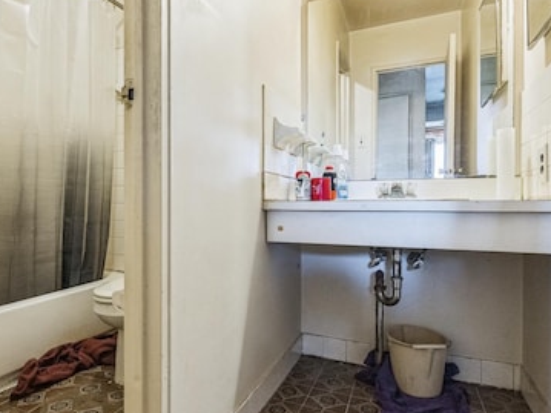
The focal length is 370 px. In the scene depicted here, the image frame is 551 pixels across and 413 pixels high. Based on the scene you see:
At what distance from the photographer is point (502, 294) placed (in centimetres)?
176

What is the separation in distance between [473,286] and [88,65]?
7.28 feet

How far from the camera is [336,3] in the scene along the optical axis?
1881 millimetres

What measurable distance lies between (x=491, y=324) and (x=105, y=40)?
7.96ft

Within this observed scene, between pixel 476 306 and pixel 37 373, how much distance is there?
1.94m

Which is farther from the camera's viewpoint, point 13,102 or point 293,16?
point 293,16

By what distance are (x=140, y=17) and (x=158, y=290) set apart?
63 cm

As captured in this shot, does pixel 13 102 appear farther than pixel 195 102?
Yes

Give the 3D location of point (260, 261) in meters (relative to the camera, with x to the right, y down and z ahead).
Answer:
(-0.07, 0.20, 1.43)

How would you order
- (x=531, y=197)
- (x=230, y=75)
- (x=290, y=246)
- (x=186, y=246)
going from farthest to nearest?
1. (x=290, y=246)
2. (x=531, y=197)
3. (x=230, y=75)
4. (x=186, y=246)

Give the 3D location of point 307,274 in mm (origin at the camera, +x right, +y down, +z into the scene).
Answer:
(150, 344, 1996)

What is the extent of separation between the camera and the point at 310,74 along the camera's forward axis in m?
1.96

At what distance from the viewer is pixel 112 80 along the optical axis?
2.07 m

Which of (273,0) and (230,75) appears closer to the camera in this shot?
(230,75)

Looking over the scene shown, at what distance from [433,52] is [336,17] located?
19.8 inches

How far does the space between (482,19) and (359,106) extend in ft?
2.03

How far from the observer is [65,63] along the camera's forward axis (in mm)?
1767

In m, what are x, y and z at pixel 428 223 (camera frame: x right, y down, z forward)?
(0.48, 0.05, 1.27)

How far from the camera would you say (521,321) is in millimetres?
1735

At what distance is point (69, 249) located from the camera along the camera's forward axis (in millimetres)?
1847

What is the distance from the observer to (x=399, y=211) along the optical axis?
1.30 metres

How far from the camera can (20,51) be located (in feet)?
5.06

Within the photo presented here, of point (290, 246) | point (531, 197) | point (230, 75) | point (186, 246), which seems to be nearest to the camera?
point (186, 246)
